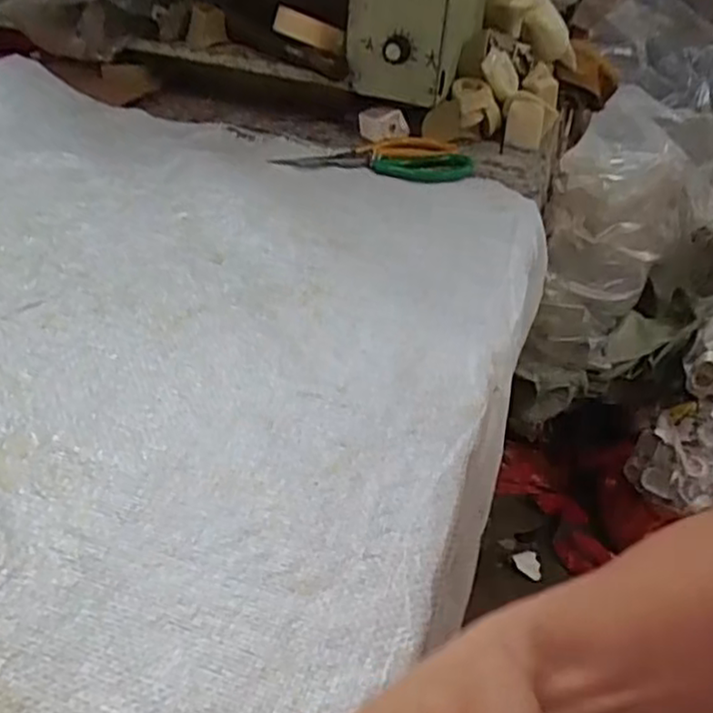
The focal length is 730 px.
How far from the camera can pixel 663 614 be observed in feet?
0.85

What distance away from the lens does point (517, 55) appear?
0.87 metres

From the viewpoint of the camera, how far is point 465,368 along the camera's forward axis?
1.539 ft

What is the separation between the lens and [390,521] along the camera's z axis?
0.36 meters

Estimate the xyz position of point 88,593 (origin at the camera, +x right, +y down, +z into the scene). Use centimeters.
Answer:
(-11.6, 10.3, 31.3)

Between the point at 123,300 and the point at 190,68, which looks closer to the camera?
the point at 123,300

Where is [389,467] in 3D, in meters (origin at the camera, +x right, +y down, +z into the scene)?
(0.018, 0.060, 0.388)

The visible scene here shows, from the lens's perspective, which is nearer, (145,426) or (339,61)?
(145,426)

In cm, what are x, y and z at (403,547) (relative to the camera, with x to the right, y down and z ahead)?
(2.2, 9.1, 34.4)

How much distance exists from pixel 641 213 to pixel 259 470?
41.47 inches

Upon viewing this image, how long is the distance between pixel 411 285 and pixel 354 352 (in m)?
0.10

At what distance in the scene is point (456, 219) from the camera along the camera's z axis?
2.107 ft

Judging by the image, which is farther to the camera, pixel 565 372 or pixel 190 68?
pixel 565 372

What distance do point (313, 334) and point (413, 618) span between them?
0.711ft

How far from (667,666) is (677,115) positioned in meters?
1.28

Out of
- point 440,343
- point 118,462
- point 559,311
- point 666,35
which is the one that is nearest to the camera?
point 118,462

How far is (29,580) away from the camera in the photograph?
312 mm

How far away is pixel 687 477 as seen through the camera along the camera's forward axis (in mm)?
1173

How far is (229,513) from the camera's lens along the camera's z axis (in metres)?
0.35

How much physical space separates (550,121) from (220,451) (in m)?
0.61

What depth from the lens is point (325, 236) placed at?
1.930 feet

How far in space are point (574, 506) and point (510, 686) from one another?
1191 millimetres

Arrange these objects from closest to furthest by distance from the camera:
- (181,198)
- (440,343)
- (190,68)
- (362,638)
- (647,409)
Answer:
(362,638) → (440,343) → (181,198) → (190,68) → (647,409)
